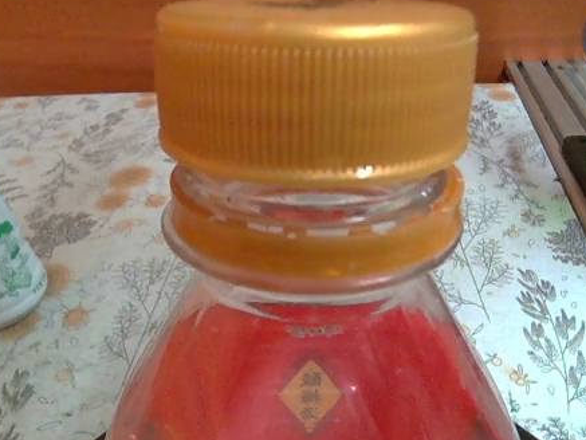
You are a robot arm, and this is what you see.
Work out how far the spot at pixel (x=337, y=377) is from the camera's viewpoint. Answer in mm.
61 millimetres.

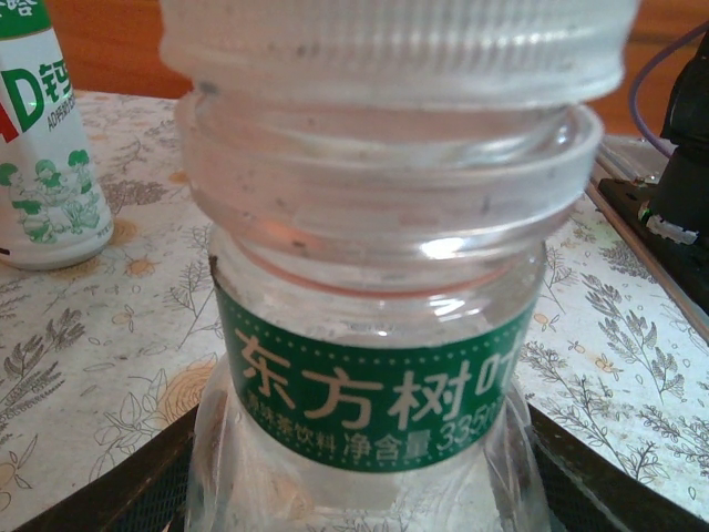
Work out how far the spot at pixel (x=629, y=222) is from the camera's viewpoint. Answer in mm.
363 millimetres.

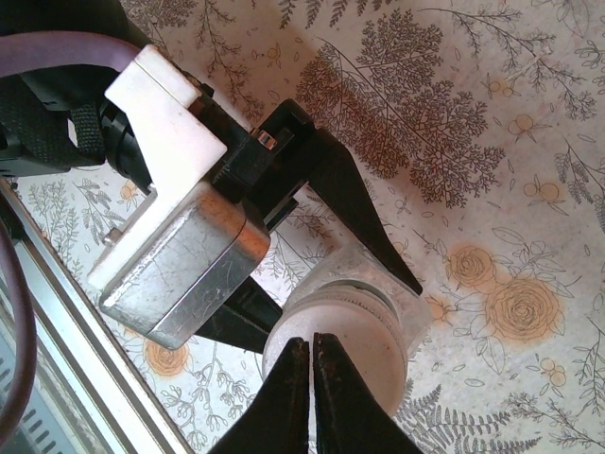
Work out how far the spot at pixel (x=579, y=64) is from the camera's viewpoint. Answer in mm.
229 millimetres.

